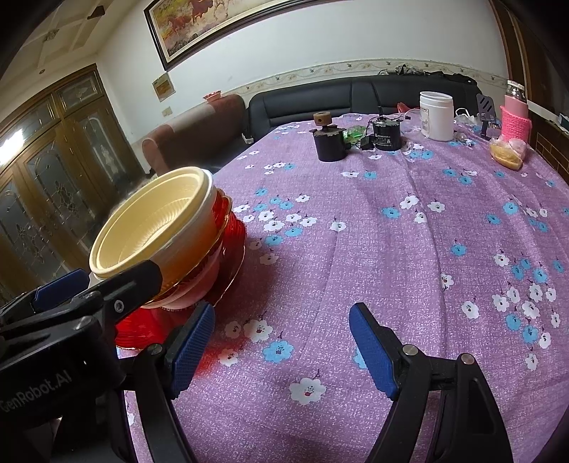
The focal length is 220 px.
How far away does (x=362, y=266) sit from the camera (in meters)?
0.204

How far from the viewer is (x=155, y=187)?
0.733 feet

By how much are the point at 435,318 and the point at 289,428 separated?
0.143 meters

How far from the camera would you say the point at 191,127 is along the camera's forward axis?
3.976 feet

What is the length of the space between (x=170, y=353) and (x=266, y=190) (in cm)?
32.3

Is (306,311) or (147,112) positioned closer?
(306,311)

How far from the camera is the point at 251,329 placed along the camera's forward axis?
0.613 ft

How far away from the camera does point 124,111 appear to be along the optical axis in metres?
2.067

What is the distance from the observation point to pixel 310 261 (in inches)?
8.90

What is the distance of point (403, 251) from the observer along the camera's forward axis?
0.199 meters

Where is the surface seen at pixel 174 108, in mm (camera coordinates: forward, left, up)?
(1886, 1198, 1543)

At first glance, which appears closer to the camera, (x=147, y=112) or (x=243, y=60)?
(x=243, y=60)

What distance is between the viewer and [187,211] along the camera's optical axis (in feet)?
0.485

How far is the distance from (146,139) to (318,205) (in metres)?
1.269

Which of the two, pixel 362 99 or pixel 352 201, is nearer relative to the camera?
pixel 352 201

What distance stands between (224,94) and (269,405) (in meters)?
2.197

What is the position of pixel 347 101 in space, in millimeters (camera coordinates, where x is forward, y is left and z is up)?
(1159, -433, 944)

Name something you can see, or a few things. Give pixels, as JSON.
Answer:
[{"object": "red plates", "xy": [230, 232]}]
